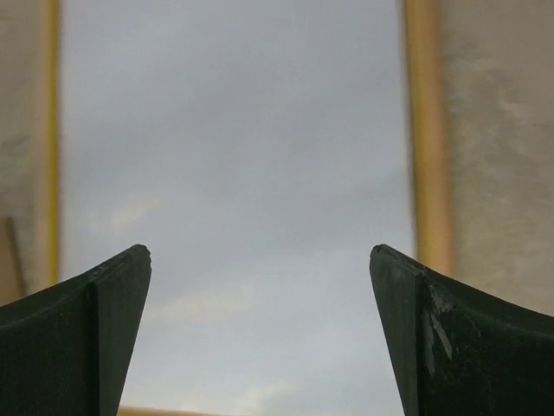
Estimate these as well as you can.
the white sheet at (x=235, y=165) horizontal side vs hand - left
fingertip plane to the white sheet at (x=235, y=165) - 13.8 cm
